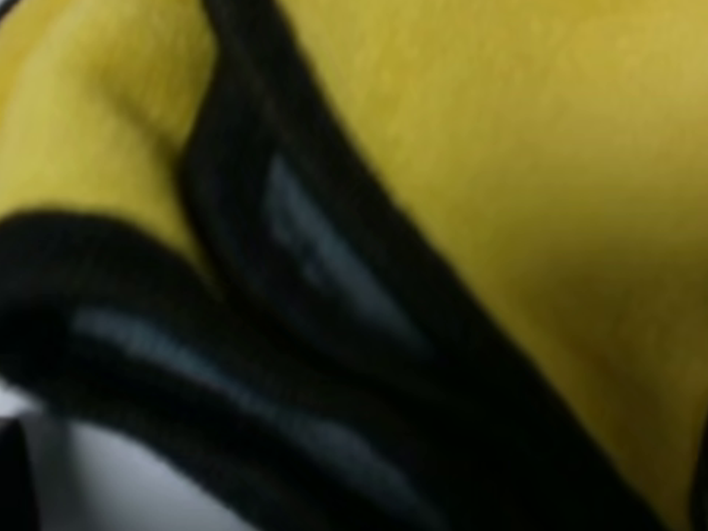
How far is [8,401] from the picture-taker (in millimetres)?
123

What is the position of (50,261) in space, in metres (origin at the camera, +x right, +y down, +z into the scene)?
(-0.032, 0.000, 0.094)

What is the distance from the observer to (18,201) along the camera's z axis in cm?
9.7

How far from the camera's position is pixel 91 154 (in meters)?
0.099

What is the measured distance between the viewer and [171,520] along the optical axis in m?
0.128

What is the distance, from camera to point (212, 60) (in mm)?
110

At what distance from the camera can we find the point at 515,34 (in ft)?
0.390

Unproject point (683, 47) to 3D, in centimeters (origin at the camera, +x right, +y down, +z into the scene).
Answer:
(4.5, -3.0, 12.3)

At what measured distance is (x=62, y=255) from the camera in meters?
0.095

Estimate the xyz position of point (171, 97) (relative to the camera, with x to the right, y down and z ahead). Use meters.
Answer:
(-0.022, -0.020, 0.107)

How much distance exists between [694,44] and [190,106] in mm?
68

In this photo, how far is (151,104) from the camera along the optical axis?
0.105 m

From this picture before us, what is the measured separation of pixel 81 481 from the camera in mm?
125
